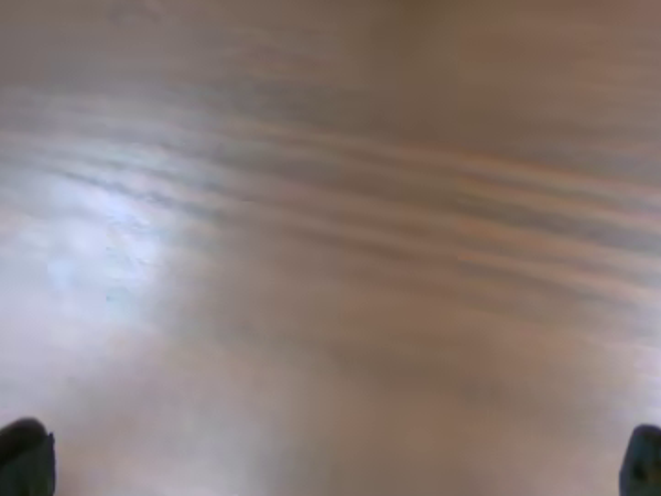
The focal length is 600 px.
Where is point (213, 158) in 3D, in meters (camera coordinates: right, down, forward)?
(-0.038, -0.029, 0.193)

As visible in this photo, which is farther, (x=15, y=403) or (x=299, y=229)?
(x=15, y=403)

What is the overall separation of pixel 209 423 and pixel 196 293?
0.071m

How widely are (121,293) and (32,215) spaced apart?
0.048 meters

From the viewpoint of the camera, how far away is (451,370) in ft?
0.657

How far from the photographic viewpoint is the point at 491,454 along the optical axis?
0.697ft

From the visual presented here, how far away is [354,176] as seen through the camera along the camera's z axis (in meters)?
0.178

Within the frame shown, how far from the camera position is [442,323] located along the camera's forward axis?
0.192 meters

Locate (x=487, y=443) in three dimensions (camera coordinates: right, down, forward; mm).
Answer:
(56, 69, 210)

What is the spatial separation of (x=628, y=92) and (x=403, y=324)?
9.8cm

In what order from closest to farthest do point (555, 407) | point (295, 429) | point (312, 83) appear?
1. point (312, 83)
2. point (555, 407)
3. point (295, 429)

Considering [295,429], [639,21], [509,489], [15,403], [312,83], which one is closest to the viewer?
[639,21]

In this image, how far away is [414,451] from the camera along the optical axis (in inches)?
8.88

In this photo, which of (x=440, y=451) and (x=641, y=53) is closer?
(x=641, y=53)

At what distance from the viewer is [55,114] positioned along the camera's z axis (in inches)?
8.19

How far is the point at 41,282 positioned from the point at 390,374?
0.157m

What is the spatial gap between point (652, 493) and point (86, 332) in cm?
23.6

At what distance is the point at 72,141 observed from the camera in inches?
8.34

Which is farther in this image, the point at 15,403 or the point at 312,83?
the point at 15,403

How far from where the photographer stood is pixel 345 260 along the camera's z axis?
0.194m

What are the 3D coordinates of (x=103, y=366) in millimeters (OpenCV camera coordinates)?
(-104, 54, 273)

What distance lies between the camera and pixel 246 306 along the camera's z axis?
0.220 meters

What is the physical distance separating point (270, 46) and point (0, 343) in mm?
220
